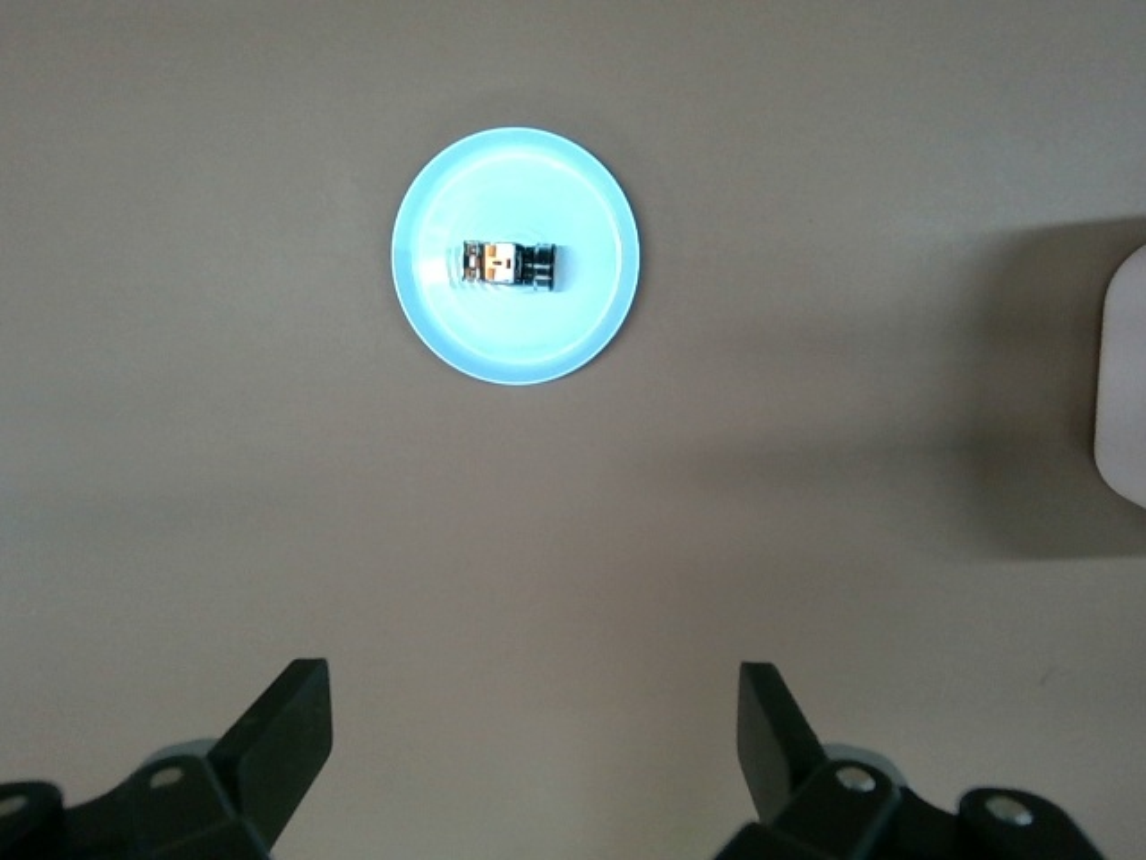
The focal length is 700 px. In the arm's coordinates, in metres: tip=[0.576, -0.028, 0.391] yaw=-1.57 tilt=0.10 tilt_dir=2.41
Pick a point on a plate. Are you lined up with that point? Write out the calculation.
Plate: pixel (523, 187)
Going straight down, the gripper lands at: (600, 434)
Offset right in the image: about -0.053 m
Offset up in the image: about 0.187 m
Image right, in the arm's axes = (cos(yaw), sin(yaw)) = (cos(-1.57), sin(-1.57)) = (0.001, -1.000)
Image up, in the arm's axes = (-sin(yaw), cos(yaw)) = (1.000, 0.001)
Move = offset right * image right + offset up * image up = -0.053 * (0.001, -1.000) + 0.187 * (1.000, 0.001) = (0.187, 0.053) m
Target = tip + move = (0.576, -0.028) + (0.187, 0.053) = (0.763, 0.025) m
Distance to move = sqrt(0.187^2 + 0.053^2) = 0.194 m
Lined up (within 0.02 m)? 0.194 >= 0.02, so no
